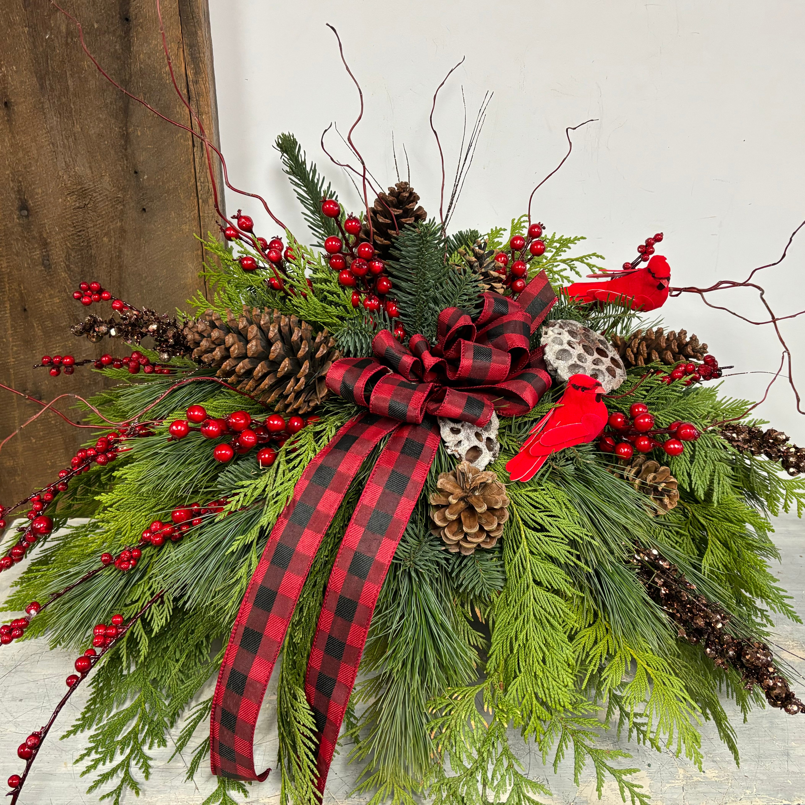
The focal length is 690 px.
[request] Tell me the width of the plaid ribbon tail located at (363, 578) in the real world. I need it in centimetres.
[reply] I'd put it at 3.6 cm.
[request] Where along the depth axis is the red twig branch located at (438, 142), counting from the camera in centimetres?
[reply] 63.7 cm from the camera.
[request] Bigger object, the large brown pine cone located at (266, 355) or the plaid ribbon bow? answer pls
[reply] It'd be the plaid ribbon bow.
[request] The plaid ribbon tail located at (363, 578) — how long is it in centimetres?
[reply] Around 26.1 cm, longest side.
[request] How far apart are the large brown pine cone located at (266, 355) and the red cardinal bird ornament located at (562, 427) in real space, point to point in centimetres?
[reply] Roughly 22.6 cm.
